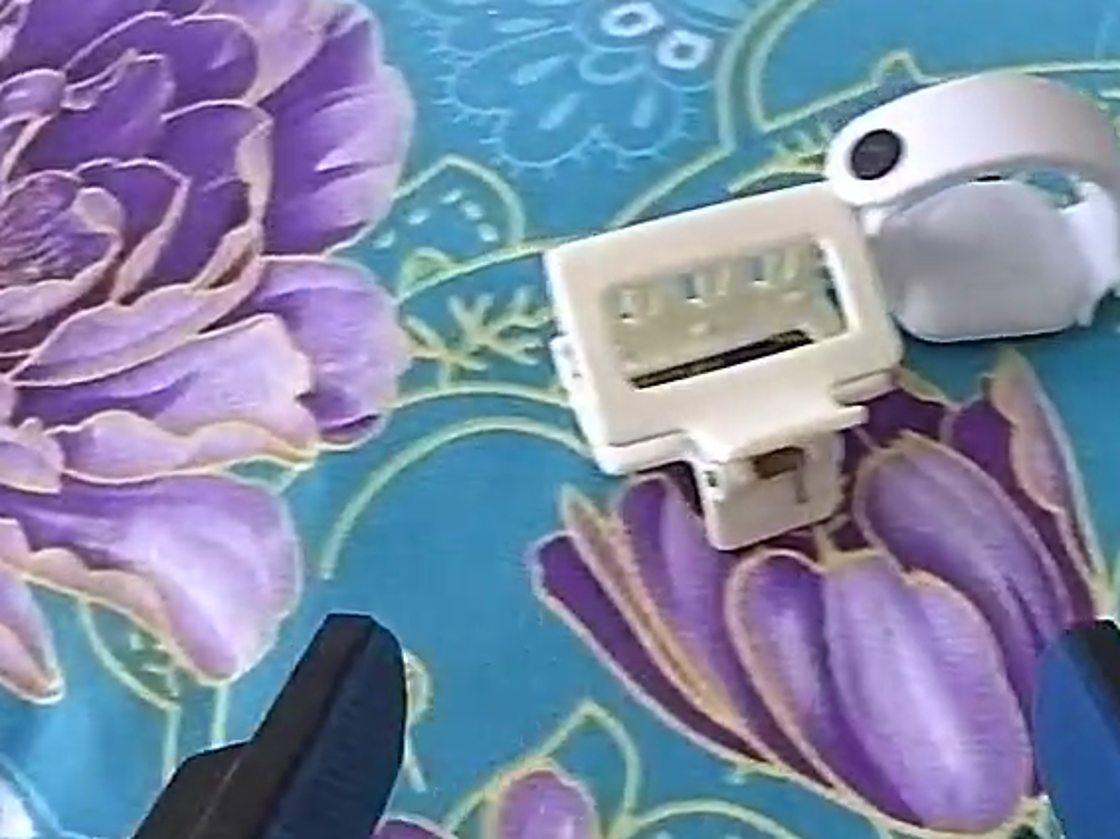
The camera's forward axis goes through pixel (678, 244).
Report the vector from the camera to the cream plastic clip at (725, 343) as three numbers in millimetres, with axes x right, y down, z forward.
Answer: (2, 4, 190)
